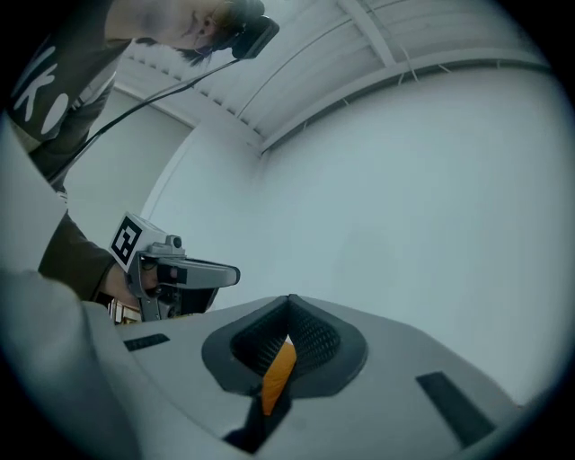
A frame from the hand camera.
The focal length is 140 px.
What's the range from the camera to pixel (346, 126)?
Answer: The depth is 94.5 centimeters.
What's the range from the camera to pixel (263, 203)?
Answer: The depth is 138.6 centimeters.
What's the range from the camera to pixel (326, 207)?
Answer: The depth is 84.1 centimeters.
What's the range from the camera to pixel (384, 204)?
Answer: The depth is 58.8 centimeters.
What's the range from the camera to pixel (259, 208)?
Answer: The depth is 140.3 centimeters.
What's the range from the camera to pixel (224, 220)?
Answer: The depth is 139.2 centimeters.
